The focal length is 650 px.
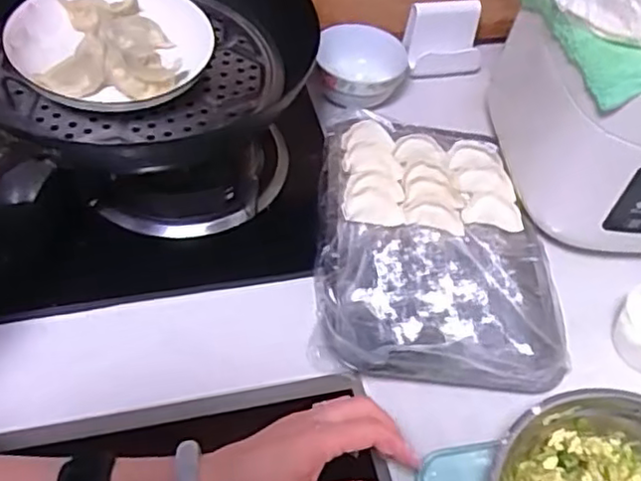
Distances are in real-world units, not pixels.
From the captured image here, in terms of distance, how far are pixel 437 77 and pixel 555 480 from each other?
48.4 centimetres

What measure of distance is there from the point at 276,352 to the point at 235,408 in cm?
5.8

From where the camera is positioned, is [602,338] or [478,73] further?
[478,73]

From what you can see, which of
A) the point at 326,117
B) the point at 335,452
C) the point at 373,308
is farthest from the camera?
the point at 326,117

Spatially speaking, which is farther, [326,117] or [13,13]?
[326,117]

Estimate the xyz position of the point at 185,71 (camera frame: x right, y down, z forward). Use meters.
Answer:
(-0.119, -0.149, 0.568)

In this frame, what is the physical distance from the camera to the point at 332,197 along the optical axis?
61.9cm

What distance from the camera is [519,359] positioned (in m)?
0.541

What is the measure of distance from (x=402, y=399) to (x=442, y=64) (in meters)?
0.420

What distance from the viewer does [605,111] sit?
1.685 ft

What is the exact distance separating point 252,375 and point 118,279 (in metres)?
0.146

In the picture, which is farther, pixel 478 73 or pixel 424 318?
pixel 478 73

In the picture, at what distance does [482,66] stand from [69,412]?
0.597 metres

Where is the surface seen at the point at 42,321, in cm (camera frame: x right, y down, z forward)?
(-23.0, 6.7, 53.2)

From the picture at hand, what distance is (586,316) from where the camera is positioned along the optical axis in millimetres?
602

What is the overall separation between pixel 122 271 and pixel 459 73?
18.36 inches

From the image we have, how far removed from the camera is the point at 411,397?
0.540 meters

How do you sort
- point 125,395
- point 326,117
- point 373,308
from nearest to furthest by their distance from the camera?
point 125,395, point 373,308, point 326,117

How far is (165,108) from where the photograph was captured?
21.68 inches

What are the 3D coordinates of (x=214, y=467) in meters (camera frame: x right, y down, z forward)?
(-0.068, 0.145, 0.413)

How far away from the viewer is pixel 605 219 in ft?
1.901

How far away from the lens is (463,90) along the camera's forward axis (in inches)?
31.69

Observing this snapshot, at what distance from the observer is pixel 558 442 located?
1.600 ft
